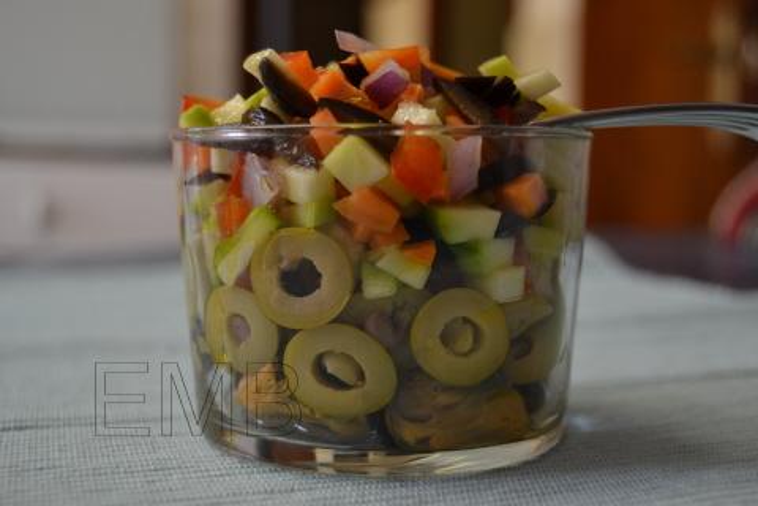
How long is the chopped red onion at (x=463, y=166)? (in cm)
1.2
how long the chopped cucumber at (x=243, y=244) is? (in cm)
1.6
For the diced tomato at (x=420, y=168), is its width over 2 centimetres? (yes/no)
no
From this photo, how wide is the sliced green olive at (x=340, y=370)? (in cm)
1.7
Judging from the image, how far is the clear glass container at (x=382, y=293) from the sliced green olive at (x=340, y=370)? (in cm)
1.7
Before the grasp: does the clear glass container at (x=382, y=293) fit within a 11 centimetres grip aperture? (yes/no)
yes
